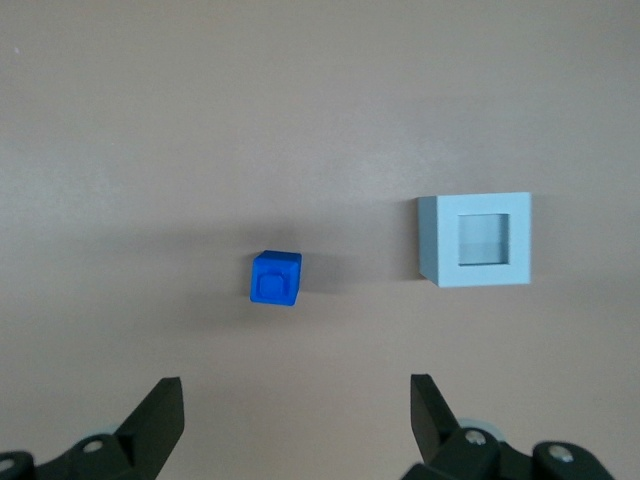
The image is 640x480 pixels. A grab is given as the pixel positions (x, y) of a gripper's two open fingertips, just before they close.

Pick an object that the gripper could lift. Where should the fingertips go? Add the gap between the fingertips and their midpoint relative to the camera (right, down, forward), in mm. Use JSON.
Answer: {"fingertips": [[245, 276], [308, 279]], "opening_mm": 67, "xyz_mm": [-50, 40, 409]}

